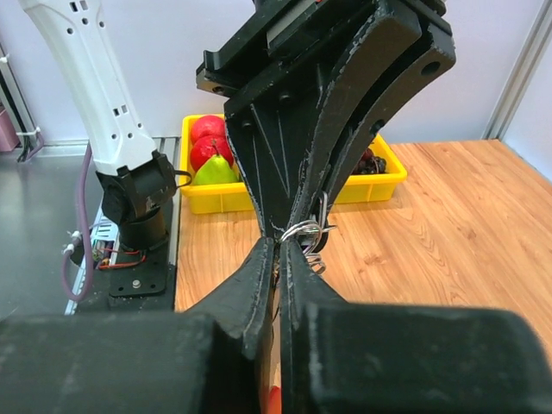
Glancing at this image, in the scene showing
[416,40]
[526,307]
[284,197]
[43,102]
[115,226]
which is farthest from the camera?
[43,102]

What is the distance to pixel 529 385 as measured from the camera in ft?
0.099

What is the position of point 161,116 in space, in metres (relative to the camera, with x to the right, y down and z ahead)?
(-0.235, -0.185, 0.758)

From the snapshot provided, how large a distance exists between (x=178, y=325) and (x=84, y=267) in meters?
0.547

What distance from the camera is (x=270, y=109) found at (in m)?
0.176

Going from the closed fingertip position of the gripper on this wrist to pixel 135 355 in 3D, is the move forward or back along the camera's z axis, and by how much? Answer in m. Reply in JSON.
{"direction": "back", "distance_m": 0.117}

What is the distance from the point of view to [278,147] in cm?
17.5

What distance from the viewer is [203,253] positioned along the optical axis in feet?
1.783

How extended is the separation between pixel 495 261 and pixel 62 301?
60.7 centimetres

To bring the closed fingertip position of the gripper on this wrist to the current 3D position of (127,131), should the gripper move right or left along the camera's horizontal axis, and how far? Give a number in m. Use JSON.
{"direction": "left", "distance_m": 0.164}

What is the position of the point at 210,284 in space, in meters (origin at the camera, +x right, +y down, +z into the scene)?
(-0.089, 0.104, 0.502)

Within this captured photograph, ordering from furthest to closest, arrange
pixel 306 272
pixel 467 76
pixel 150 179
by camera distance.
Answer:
pixel 467 76
pixel 150 179
pixel 306 272

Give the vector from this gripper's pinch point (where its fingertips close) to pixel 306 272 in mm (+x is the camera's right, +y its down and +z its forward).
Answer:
(14, 1, -45)

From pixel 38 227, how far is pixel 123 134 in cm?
26.8

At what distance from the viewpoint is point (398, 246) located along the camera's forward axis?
0.569 m

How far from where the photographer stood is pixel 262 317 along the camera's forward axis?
76mm

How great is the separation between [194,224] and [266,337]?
53.2 centimetres

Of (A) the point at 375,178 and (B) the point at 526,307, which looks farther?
(A) the point at 375,178

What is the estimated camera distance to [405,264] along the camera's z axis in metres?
0.543

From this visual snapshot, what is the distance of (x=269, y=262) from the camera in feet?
0.377

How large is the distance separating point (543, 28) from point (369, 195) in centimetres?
51.2

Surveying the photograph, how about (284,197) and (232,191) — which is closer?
(284,197)

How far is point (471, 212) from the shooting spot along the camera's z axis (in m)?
0.641

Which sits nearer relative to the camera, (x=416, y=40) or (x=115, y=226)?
(x=416, y=40)

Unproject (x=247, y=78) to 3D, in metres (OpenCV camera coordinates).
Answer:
(-0.014, -0.063, 0.181)

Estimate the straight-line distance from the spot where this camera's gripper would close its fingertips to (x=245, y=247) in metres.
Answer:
0.412

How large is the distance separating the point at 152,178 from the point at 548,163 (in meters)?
0.776
